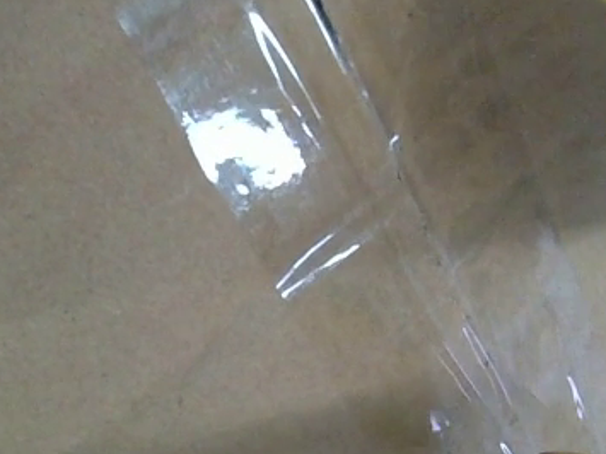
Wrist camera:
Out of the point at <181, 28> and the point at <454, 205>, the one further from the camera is the point at <454, 205>.
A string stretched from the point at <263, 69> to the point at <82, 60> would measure 0.023 m.
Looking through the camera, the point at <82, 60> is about 0.074 m away.
